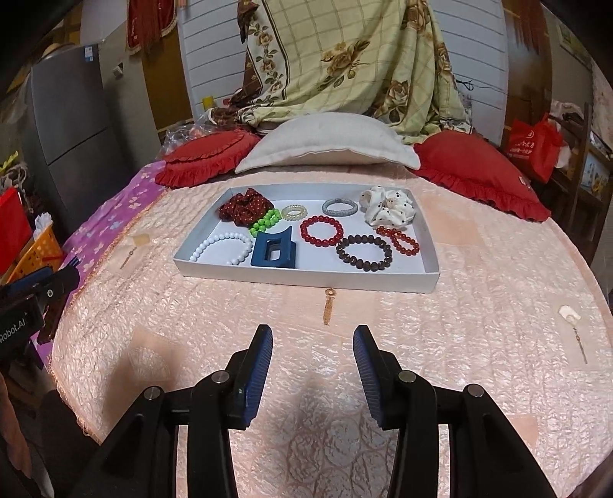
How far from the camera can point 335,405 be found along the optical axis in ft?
0.580

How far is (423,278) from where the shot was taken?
24.2 centimetres

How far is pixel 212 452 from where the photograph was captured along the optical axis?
0.044 meters

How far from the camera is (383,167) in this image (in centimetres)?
50.7

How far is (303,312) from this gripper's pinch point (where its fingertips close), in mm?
120

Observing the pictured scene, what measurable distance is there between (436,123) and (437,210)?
2.595 feet

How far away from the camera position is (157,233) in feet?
1.303

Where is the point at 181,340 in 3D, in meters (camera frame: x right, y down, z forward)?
(-0.143, 0.077, 0.230)

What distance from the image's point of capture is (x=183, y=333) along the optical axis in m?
0.237

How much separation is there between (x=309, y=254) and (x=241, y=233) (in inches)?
4.88

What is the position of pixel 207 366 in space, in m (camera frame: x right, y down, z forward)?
(-0.102, 0.094, 0.209)

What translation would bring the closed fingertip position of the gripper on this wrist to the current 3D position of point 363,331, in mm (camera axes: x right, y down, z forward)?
(25, -8, -21)

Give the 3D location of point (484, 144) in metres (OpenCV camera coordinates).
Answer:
(0.460, -0.335, 0.424)

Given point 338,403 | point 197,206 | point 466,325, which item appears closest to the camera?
point 338,403

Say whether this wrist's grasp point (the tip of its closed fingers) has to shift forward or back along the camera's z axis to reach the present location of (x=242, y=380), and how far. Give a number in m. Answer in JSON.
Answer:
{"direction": "back", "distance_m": 0.054}

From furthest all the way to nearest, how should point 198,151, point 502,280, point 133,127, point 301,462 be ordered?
point 133,127
point 198,151
point 502,280
point 301,462

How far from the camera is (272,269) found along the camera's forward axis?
0.875 feet

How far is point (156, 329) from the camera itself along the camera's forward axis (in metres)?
0.241

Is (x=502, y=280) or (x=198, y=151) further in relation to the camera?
(x=198, y=151)

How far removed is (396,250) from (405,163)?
0.768 feet

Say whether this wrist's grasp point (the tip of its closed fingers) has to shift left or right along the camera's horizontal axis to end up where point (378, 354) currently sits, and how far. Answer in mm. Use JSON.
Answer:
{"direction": "right", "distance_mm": 28}

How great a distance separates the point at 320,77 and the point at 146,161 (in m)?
1.427

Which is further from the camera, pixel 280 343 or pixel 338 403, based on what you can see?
pixel 280 343

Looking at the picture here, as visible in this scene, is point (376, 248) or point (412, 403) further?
point (376, 248)

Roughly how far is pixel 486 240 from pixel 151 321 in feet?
1.678

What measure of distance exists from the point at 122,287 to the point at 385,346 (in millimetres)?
389

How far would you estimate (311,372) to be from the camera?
0.659 ft
